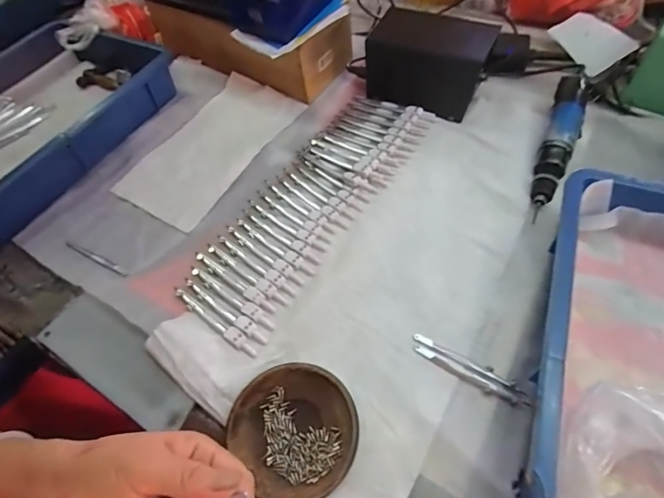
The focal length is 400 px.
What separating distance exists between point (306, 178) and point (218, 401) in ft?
0.964

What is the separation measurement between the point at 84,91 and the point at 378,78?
52.1 centimetres

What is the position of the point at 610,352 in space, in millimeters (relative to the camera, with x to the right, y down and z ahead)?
(266, 98, 395)

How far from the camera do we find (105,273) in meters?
0.481

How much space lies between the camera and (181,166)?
552 mm

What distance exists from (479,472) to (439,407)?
57 millimetres

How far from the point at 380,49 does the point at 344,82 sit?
9.1 centimetres

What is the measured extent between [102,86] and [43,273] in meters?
0.381

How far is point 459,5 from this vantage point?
0.731 metres

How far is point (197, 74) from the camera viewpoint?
0.689 meters

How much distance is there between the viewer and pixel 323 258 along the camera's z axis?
0.470 meters

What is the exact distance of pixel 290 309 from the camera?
1.437 feet

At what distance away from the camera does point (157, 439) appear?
0.886ft

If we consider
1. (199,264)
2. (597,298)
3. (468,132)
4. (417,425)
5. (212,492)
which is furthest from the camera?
(468,132)

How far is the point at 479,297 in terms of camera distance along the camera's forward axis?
1.427ft

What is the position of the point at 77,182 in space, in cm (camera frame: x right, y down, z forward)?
(-36.7, -9.7, 57.0)

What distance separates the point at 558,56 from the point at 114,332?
72.7 centimetres

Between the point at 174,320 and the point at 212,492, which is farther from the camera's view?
the point at 174,320

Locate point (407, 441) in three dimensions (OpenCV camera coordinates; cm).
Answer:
(6.6, 16.8, 36.2)

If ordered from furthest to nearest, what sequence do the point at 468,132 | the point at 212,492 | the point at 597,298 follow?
the point at 468,132
the point at 597,298
the point at 212,492

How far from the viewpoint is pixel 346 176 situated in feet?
1.700

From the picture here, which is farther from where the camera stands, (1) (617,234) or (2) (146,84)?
(2) (146,84)

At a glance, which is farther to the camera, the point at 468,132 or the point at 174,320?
the point at 468,132
